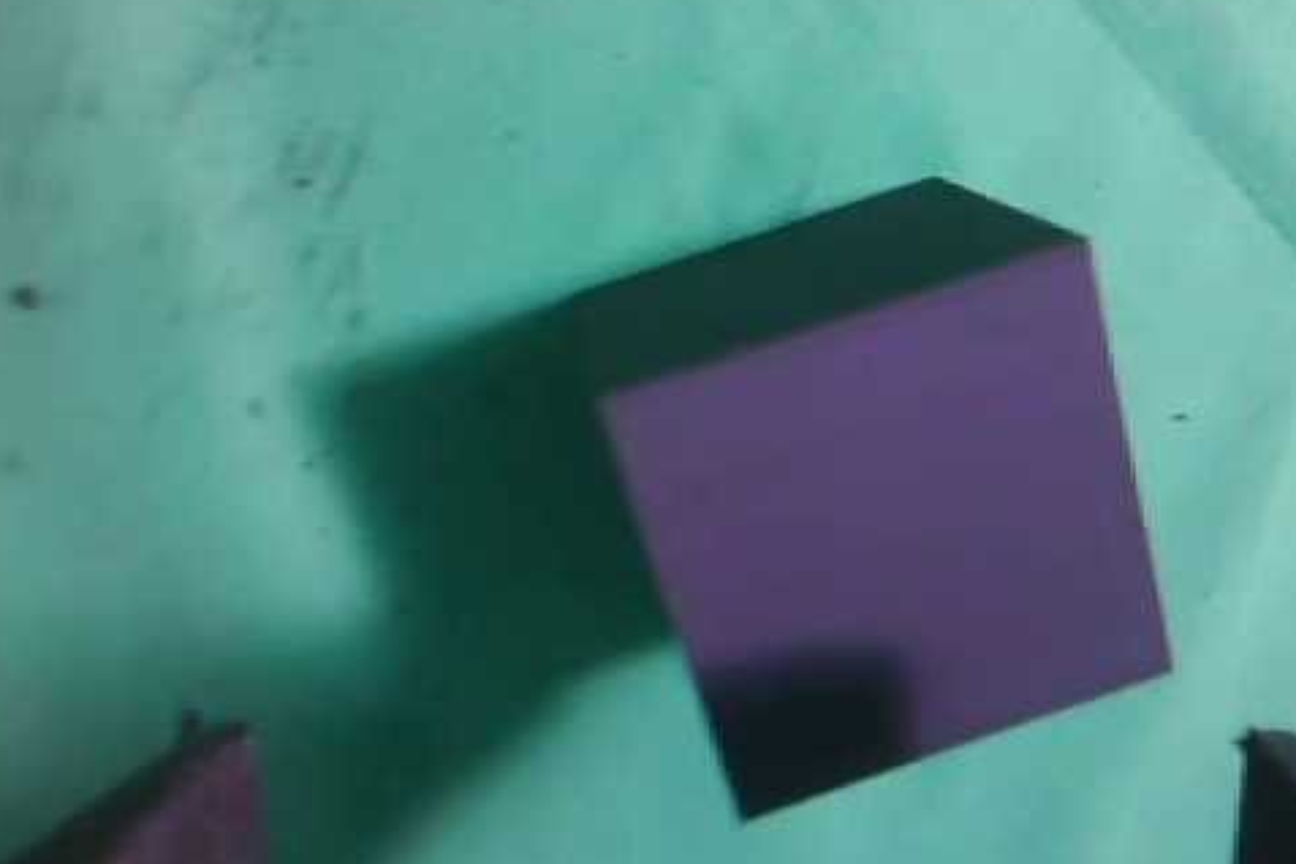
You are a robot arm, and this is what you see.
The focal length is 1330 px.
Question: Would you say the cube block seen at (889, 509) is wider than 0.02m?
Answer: Yes

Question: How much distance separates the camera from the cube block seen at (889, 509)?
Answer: The cube block seen at (889, 509) sits 15.7cm from the camera.

